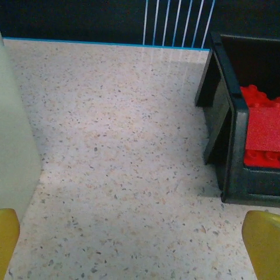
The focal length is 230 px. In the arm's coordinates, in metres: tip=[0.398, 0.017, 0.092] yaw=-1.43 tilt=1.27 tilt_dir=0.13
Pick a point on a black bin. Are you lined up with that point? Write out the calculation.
Black bin: at (231, 146)
Where the gripper would land if lowered straight down: (123, 279)
Error right in the image: about 0.072 m
Error up in the image: about 0.070 m
Image right, in the arm's axes = (cos(yaw), sin(yaw)) = (cos(-1.43), sin(-1.43)) = (0.140, -0.990)
Image up, in the arm's axes = (-sin(yaw), cos(yaw)) = (0.990, 0.140)
Move = error right * image right + error up * image up = 0.072 * (0.140, -0.990) + 0.070 * (0.990, 0.140) = (0.079, -0.061) m
Target = tip + move = (0.398, 0.017) + (0.079, -0.061) = (0.477, -0.044) m
Length of the move = sqrt(0.079^2 + (-0.061)^2) = 0.100 m
Lined up (within 0.02 m)? 0.100 >= 0.02, so no
